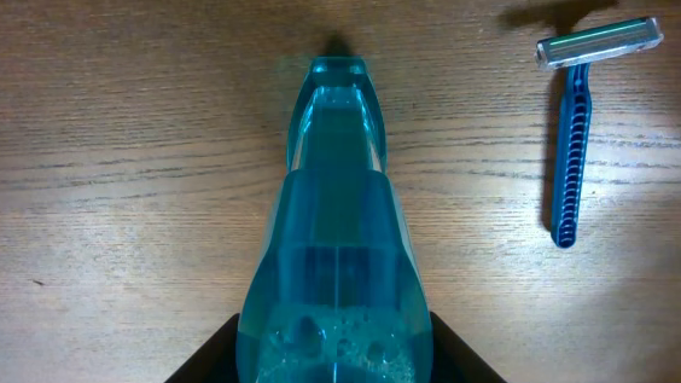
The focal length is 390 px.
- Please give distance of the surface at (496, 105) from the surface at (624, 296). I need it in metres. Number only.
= 0.163
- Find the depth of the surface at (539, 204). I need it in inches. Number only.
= 8.2
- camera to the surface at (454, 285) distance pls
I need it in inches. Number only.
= 9.4
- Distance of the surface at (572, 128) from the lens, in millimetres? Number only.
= 179
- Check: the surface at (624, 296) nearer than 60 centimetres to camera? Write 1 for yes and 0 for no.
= 1
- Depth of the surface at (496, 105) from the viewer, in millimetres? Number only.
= 179
